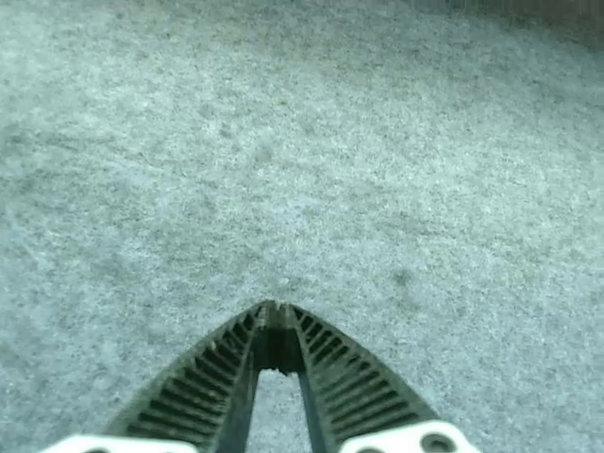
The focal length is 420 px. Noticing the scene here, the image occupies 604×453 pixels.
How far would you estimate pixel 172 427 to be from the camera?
0.270 ft

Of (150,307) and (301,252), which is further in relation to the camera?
(301,252)

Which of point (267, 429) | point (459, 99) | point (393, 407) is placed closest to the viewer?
point (393, 407)

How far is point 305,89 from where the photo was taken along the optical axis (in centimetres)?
23.5

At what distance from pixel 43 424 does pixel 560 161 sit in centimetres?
28.7

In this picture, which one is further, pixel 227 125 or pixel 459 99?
pixel 459 99

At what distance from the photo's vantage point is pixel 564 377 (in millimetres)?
195

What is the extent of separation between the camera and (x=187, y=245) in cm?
18.0

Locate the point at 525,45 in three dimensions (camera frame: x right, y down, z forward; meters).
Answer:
(0.150, -0.129, 0.302)

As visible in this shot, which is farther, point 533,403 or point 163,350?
point 533,403

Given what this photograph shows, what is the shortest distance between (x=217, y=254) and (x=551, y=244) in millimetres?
174

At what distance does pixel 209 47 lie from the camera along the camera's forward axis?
0.230m

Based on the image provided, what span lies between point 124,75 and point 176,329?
128mm

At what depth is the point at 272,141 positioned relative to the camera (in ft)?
0.702

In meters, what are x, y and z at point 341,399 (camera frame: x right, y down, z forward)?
(0.006, 0.036, 0.090)

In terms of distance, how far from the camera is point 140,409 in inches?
3.36

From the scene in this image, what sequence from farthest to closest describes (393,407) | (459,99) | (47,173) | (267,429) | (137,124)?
(459,99)
(137,124)
(47,173)
(267,429)
(393,407)

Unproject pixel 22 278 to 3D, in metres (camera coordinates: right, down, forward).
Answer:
(-0.108, 0.019, 0.159)

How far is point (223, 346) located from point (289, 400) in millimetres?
70

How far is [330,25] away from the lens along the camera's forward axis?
0.857ft

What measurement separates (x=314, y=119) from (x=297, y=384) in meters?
0.134

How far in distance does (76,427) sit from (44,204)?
0.285ft

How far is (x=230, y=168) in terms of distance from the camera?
201mm
